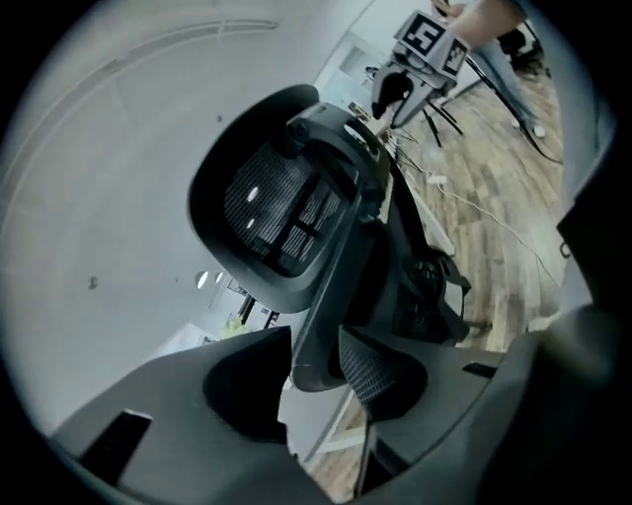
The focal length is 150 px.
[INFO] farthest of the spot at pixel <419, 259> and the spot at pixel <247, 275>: The spot at pixel <419, 259>
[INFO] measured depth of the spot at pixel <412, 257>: 41.2 centimetres
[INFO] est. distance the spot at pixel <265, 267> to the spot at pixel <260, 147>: 12.5 centimetres
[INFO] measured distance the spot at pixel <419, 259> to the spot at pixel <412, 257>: 4.0 centimetres
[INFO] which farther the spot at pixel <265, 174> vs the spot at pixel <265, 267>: The spot at pixel <265, 267>
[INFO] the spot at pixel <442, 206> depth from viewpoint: 107.5 centimetres
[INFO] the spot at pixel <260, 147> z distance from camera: 12.0 centimetres
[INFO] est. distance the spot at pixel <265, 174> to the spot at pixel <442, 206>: 155.1 centimetres
